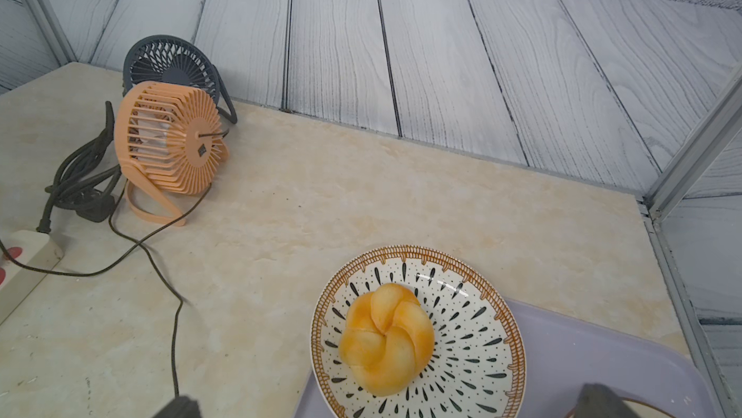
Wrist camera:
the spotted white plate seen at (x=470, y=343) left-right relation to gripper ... Right.
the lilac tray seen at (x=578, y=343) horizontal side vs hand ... Right.
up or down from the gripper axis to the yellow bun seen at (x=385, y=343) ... Down.
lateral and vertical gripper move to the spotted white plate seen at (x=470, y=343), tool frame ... Right: 0.094 m, then down: 0.188 m.
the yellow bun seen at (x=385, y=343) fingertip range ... 0.233 m.
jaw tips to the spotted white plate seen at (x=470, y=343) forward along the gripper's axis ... 0.194 m.
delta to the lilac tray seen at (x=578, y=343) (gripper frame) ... Right: 0.216 m, then down: 0.207 m, then forward: 0.213 m.
